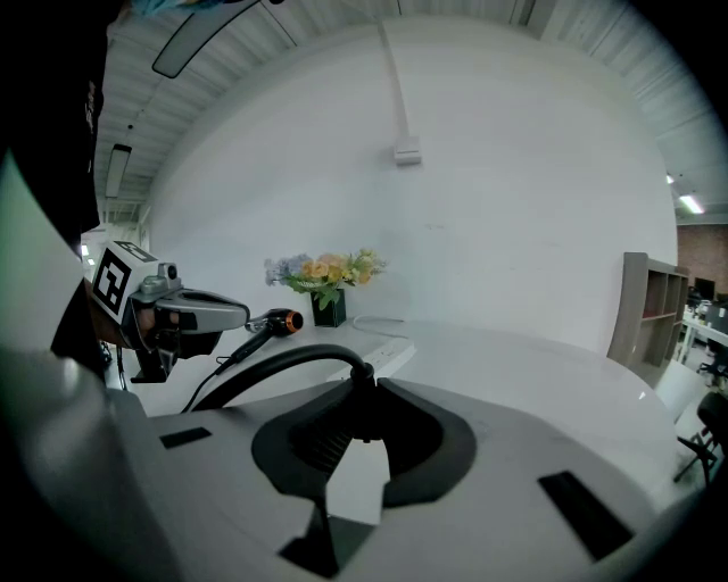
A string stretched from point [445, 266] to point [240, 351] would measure 25.8 inches.
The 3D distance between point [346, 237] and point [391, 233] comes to 6.5 inches.
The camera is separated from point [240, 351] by 14.8 inches.
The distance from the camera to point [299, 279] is 16.6 inches.
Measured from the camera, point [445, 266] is 21.2 inches away.
